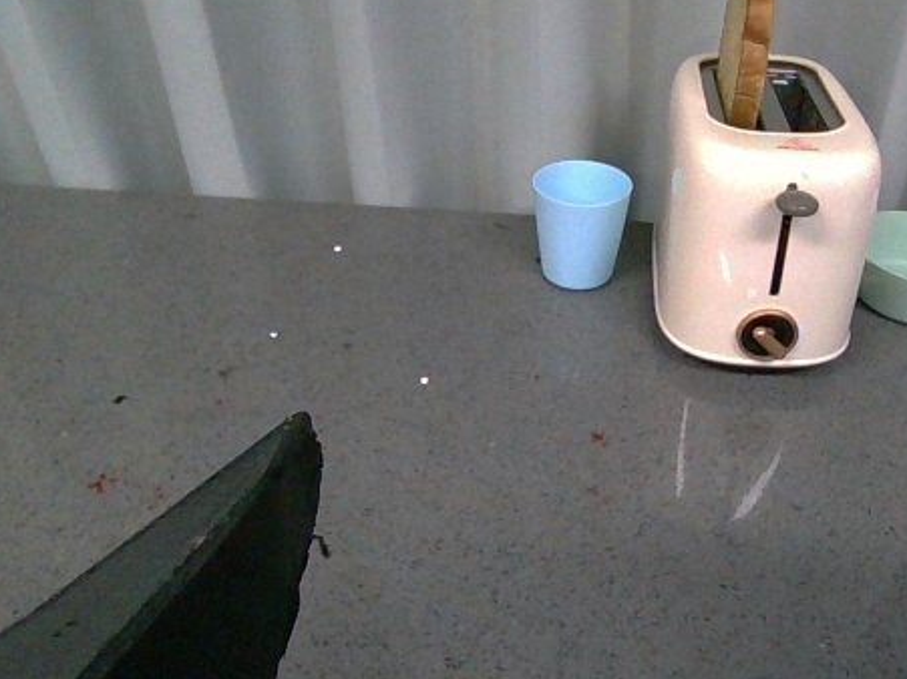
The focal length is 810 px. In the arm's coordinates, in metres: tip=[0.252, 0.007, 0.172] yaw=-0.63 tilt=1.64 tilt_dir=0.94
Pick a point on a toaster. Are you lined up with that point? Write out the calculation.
Toaster: pixel (765, 211)
Spot straight below the gripper: below the image
Error right in the image ≈ 0.113 m
Error up in the image ≈ 0.368 m
Image right, in the arm's axes = (cos(yaw), sin(yaw)) = (cos(-0.63), sin(-0.63)) = (0.808, -0.589)
Image up, in the arm's axes = (-sin(yaw), cos(yaw)) = (0.589, 0.808)
Move = error right × image right + error up × image up = 0.113 × (0.808, -0.589) + 0.368 × (0.589, 0.808) = (0.308, 0.231) m
New position = tip + move = (0.252, 0.007) + (0.308, 0.231) = (0.560, 0.238) m
Distance to move = √(0.308² + 0.231²) = 0.385 m
Lined up (within 0.02 m)? 0.385 ≥ 0.02, so no
